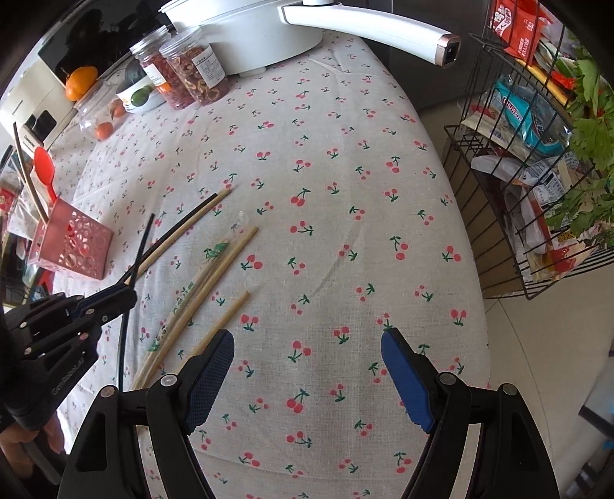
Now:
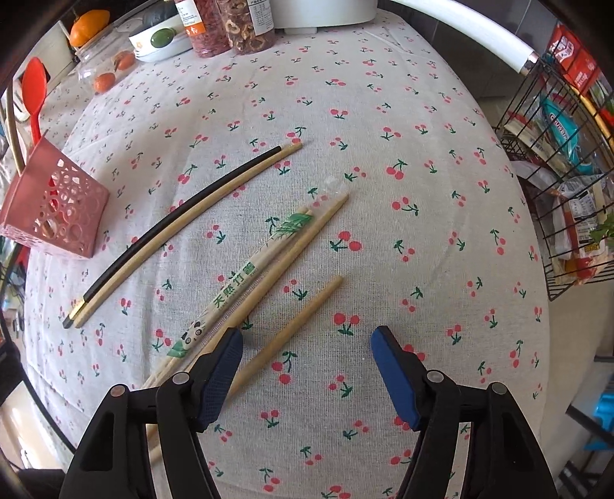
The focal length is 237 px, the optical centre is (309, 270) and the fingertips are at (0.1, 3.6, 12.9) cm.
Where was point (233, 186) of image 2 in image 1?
[186, 227]
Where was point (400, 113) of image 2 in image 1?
[316, 142]
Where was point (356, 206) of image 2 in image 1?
[262, 234]
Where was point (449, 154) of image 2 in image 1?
[355, 172]
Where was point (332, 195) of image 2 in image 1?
[246, 228]
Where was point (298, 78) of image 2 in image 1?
[238, 126]
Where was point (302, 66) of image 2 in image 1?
[244, 113]
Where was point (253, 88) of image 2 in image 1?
[205, 141]
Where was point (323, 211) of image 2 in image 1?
[238, 241]
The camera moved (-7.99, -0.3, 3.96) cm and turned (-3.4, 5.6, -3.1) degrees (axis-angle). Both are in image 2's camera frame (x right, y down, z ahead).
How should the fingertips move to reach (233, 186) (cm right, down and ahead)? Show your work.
Same point in image 1: (186, 227)
Lens distortion: too large to triangulate
Estimated depth: about 13.9 cm
Right of the camera: about -4.8 cm
Down from the camera: about -5.3 cm
Offset = (right, down, depth) - fingertips = (-4.8, -5.3, 13.9) - (0.1, 3.6, 12.9) = (-4.9, -8.9, 1.0) cm
Is that point where the fingertips would close? no
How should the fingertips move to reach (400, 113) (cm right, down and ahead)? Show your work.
Same point in image 1: (316, 142)
Lens distortion: too large to triangulate
Estimated depth: about 15.0 cm
Right of the camera: about 7.4 cm
Down from the camera: about -12.7 cm
Offset = (right, down, depth) - fingertips = (7.4, -12.7, 15.0) - (0.1, 3.6, 12.9) = (7.3, -16.3, 2.1) cm
Is that point where the fingertips would close? no
